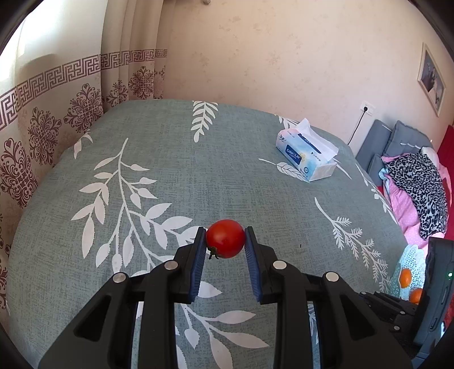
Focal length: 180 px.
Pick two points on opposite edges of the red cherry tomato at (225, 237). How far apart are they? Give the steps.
Physical size ≈ 2.7 cm
Endpoints: (225, 219), (226, 258)
Apparent size = √((226 − 225)² + (258 − 219)²) = 39 px
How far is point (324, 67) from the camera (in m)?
0.808
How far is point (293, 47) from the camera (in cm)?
73.8
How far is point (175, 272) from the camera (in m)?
0.073
